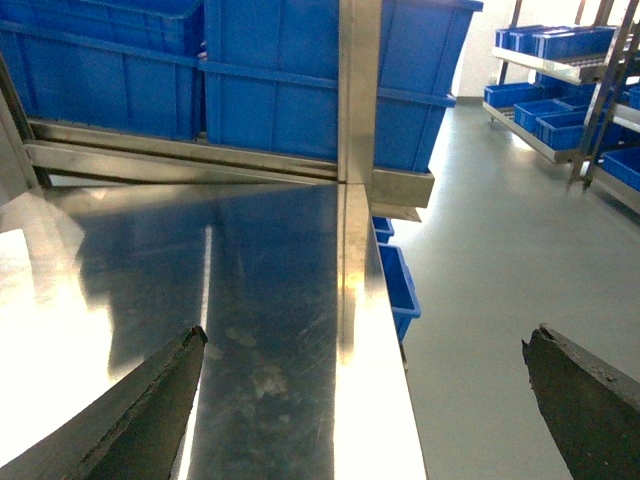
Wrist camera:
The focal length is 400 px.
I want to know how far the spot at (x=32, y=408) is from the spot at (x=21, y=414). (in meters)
~0.008 meters
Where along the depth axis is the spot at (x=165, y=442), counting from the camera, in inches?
3.4 inches from the camera.
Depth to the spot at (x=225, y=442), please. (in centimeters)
Close to 30.0 centimeters.
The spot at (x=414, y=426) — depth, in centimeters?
31.0 centimeters, roughly.
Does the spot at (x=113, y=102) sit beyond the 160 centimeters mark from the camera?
Nope
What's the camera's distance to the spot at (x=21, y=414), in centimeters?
About 32.4 centimeters.
